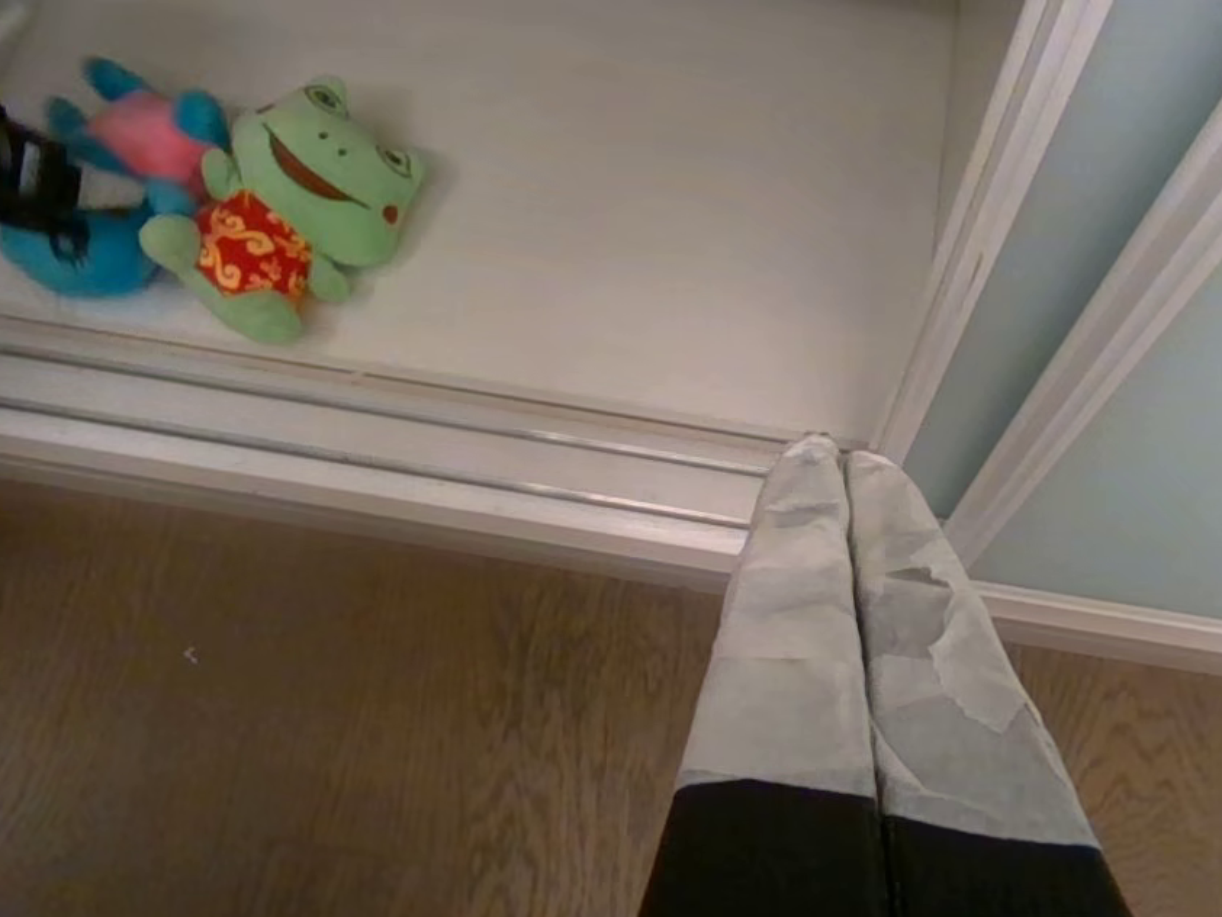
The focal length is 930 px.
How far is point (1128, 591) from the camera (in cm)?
64.2
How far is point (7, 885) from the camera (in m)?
0.653
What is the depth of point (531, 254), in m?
0.757
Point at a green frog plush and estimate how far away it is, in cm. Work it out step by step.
Location: (311, 186)
Opposite edges: (207, 304), (366, 131)
Apparent size = √((366 - 207)² + (304 - 131)²) = 235 px
Physical size ≈ 17.4 cm
Depth = focal length × physical size / apparent size = 930 × 17.4 / 235 = 68.9 cm
